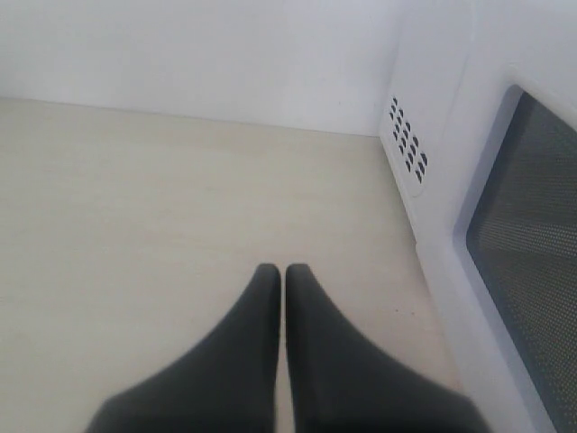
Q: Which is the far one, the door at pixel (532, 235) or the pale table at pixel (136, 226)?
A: The pale table is the farther one.
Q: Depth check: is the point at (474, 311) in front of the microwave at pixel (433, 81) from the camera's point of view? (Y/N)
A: Y
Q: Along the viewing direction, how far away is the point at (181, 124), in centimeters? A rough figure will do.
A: I'd estimate 65 centimeters.
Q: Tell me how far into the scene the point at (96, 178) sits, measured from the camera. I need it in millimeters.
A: Somewhere near 505 millimeters.
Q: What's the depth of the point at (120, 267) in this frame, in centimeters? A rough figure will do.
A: Estimated at 39 centimeters.
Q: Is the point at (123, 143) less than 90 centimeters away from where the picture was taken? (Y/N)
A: Y
